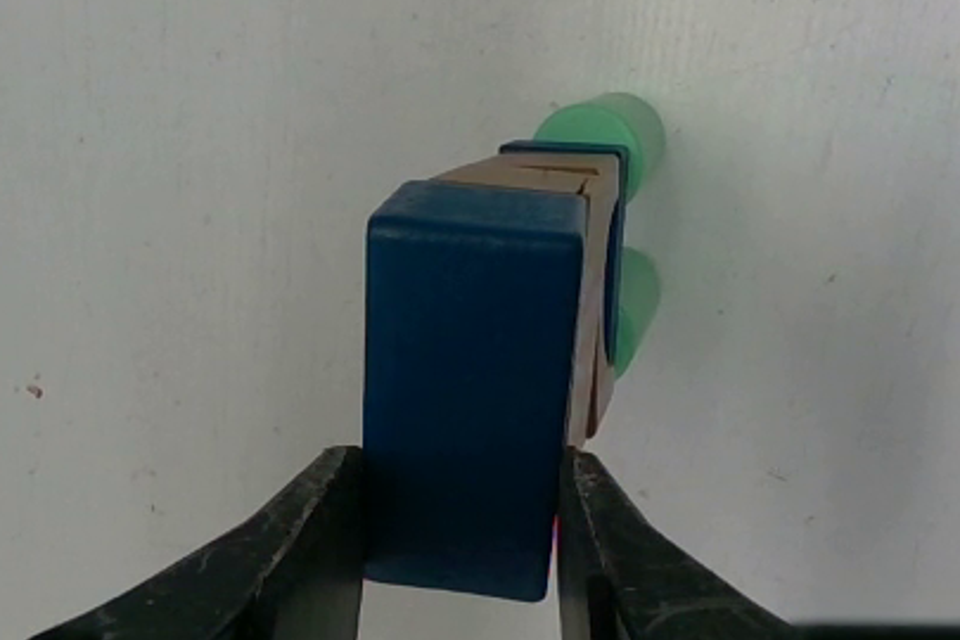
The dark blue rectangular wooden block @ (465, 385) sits 2 centimeters from the gripper's fingertips.
